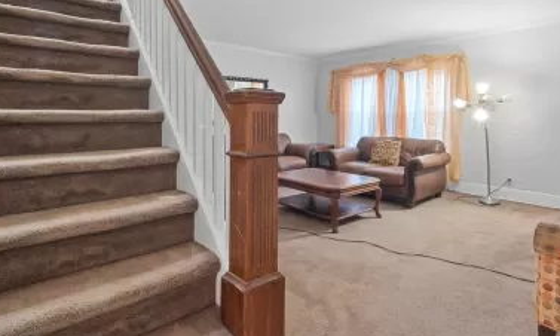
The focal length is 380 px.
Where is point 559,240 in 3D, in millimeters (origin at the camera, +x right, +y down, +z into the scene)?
(1127, 290, 1371)

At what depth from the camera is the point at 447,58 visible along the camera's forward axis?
475 centimetres

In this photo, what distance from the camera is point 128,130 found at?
1.88 m

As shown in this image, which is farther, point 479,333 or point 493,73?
point 493,73

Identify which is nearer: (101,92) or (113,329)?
(113,329)

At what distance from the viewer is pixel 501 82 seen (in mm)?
4267

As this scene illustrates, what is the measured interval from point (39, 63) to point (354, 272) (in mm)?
2118

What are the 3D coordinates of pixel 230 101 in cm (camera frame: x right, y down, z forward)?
(-14, -23, 128)

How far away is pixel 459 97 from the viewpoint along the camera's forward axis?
15.3ft

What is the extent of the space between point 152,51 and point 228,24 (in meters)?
3.01

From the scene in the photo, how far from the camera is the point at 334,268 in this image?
269cm

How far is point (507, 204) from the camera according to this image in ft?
13.7

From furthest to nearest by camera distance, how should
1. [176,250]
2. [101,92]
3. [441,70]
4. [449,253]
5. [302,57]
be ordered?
[302,57], [441,70], [449,253], [101,92], [176,250]

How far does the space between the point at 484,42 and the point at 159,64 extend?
4.19 metres

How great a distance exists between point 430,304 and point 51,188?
188 cm

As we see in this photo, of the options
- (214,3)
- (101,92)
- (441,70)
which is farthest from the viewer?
(441,70)

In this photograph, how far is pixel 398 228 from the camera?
3.53 m

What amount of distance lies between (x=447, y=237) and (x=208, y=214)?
242 cm

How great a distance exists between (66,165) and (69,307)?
519mm

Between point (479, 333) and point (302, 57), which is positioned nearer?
point (479, 333)

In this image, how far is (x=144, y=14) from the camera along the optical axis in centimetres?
226

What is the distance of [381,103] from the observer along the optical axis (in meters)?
5.75

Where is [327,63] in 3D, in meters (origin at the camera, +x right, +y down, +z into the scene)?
(0.95, -1.98, 6.80)
